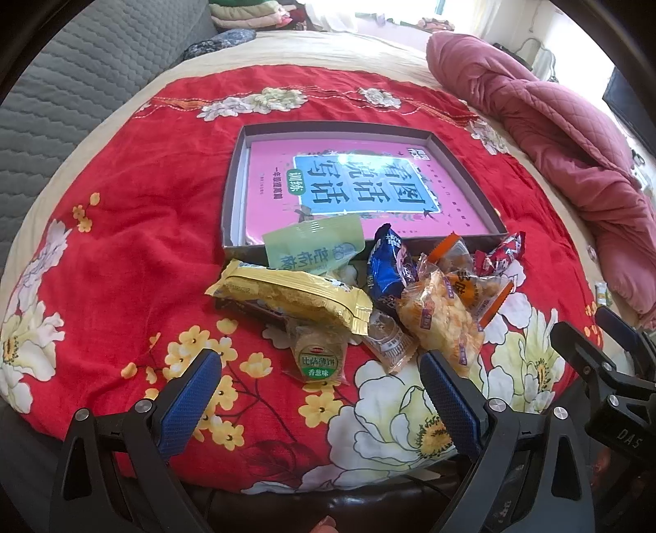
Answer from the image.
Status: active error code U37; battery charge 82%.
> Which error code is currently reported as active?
U37
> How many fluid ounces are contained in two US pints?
32 US fluid ounces
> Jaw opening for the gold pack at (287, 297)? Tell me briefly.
That'd be about 1.2 in.
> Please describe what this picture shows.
A robotic gripper is positioned over a bed with a red floral covering, on which several wrapped snack packets lie in front of a shallow box with a pink and blue interior.
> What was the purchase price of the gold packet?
The price of the gold packet cannot be determined from the photo.
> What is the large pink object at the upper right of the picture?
It is a bunched-up pink quilt or similar padded bedding.
